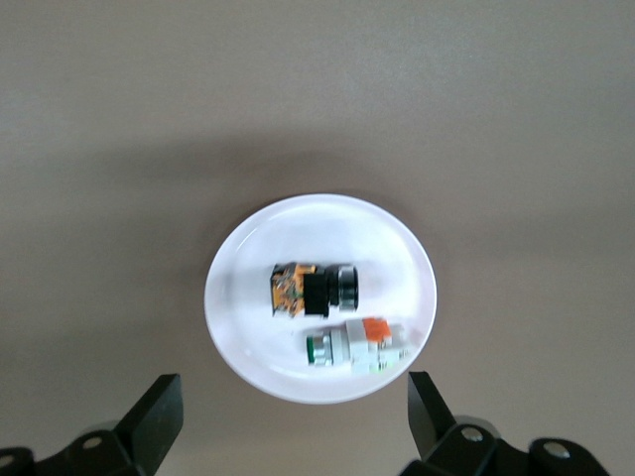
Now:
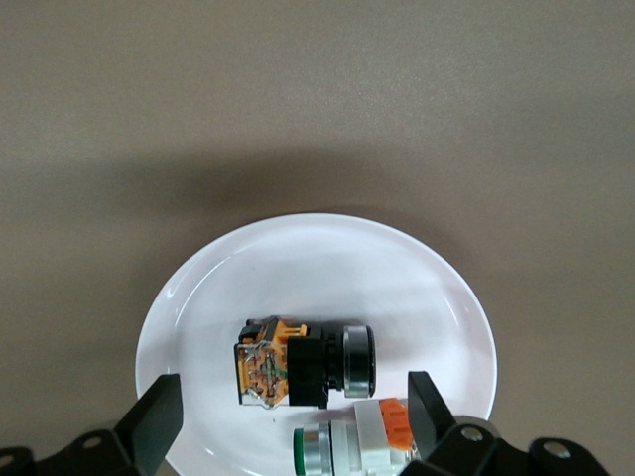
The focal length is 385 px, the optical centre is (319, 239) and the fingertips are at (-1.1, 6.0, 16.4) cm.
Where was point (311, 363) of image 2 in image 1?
[318, 288]
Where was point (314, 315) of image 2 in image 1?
[319, 261]
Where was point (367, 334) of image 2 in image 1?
[353, 272]
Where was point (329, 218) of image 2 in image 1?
[330, 197]
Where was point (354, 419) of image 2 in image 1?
[345, 329]
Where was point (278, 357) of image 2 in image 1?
[297, 285]
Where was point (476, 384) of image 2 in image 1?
[425, 306]
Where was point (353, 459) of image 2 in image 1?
[345, 351]
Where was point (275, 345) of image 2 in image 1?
[295, 278]
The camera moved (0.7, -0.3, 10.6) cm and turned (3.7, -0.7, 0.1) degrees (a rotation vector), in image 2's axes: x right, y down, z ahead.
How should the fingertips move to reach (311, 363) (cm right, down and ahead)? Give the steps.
In image 1: (318, 288)
Lens distortion: small
Without the rotation = (318, 288) rotated by (-3.7, 0.7, -0.1) degrees = (323, 314)
Parallax in y = 314 - 363 = -49 px
Pixels from centre = 314 - 239 = 75 px
Depth = (focal length · move down - pixels from centre · move ahead) / parallax = (385 · (-0.3) - 75 · 10.6) / (-49) = (-115.5 - 795) / (-49) = -910.5 / (-49) = 18.6 cm
Right of the camera = (x - centre x) · depth / focal length = (311 - 319) · 18.6 / 385 = -0.4 cm
Down from the camera = (y - centre y) · depth / focal length = (363 - 239) · 18.6 / 385 = 6.0 cm
From the fingertips = (right, down, depth) - fingertips = (-0.4, 6.0, 18.6) - (-1.1, 6.0, 16.4) = (0.7, 0.0, 2.2) cm
Is that point where the fingertips would close? no
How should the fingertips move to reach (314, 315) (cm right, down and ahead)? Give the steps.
In image 1: (319, 261)
Lens distortion: small
Without the rotation = (319, 261) rotated by (-3.7, 0.7, -0.1) degrees = (324, 286)
Parallax in y = 286 - 315 = -29 px
Pixels from centre = 286 - 239 = 47 px
Depth = (focal length · move down - pixels from centre · move ahead) / parallax = (385 · (-0.3) - 47 · 10.6) / (-29) = (-115.5 - 498.2) / (-29) = -613.7 / (-29) = 21.2 cm
Right of the camera = (x - centre x) · depth / focal length = (314 - 319) · 21.2 / 385 = -0.3 cm
Down from the camera = (y - centre y) · depth / focal length = (315 - 239) · 21.2 / 385 = 4.2 cm
From the fingertips = (right, down, depth) - fingertips = (-0.3, 4.2, 21.2) - (-1.1, 6.0, 16.4) = (0.8, -1.8, 4.8) cm
Is that point where the fingertips would close? no
